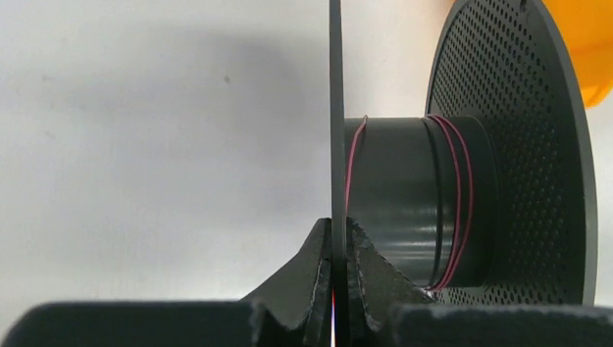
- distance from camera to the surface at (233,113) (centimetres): 34.6
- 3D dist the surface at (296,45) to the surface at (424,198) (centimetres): 23.1
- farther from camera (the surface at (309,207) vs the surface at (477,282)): surface at (309,207)
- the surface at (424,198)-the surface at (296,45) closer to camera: surface at (424,198)
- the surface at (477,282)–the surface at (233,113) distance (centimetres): 23.8
